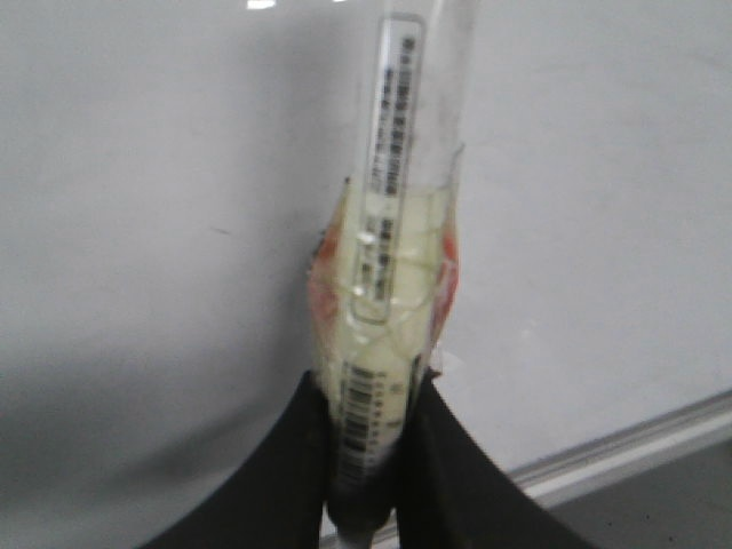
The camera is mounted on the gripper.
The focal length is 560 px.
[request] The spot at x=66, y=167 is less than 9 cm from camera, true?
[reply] Nope
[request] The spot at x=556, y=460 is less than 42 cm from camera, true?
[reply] Yep
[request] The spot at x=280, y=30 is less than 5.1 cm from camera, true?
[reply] Nope
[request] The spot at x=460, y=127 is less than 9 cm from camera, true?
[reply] Nope
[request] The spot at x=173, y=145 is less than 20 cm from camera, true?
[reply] Yep
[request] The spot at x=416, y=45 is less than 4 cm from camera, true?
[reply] Nope
